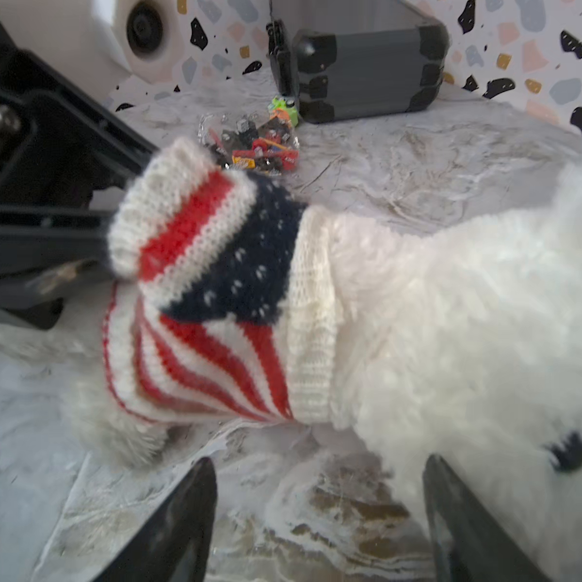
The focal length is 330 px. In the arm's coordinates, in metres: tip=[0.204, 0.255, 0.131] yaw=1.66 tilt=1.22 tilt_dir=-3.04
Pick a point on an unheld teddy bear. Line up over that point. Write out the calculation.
Unheld teddy bear: pixel (558, 344)
Going straight down, the gripper lands at: (322, 540)
Error right in the picture ~ 0.067 m
Error up in the picture ~ 0.023 m
Picture right, in the arm's axes = (cos(yaw), sin(yaw)) = (cos(1.66), sin(1.66)) = (-0.089, 0.996)
Picture up, in the arm's axes = (-sin(yaw), cos(yaw)) = (-0.996, -0.089)
Move = error right * picture right + error up * picture up = 0.067 * (-0.089, 0.996) + 0.023 * (-0.996, -0.089) = (-0.029, 0.065) m
New position = tip + move = (0.204, 0.255) + (-0.029, 0.065) = (0.175, 0.320) m
Length of the move = sqrt((-0.029)**2 + 0.065**2) = 0.071 m
Lined up to begin with (within 0.02 m)? 0.071 >= 0.02, so no
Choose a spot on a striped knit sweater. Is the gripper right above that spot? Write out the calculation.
Striped knit sweater: pixel (222, 322)
Going straight down, the gripper lands at: (322, 540)
Error right in the picture ~ -0.026 m
Error up in the picture ~ 0.030 m
Picture right, in the arm's axes = (cos(yaw), sin(yaw)) = (cos(1.66), sin(1.66)) = (-0.089, 0.996)
Picture up, in the arm's axes = (-sin(yaw), cos(yaw)) = (-0.996, -0.089)
Move = error right * picture right + error up * picture up = -0.026 * (-0.089, 0.996) + 0.030 * (-0.996, -0.089) = (-0.028, -0.029) m
New position = tip + move = (0.204, 0.255) + (-0.028, -0.029) = (0.176, 0.226) m
Length of the move = sqrt((-0.028)**2 + (-0.029)**2) = 0.040 m
Lined up (within 0.02 m)? 0.040 >= 0.02, so no
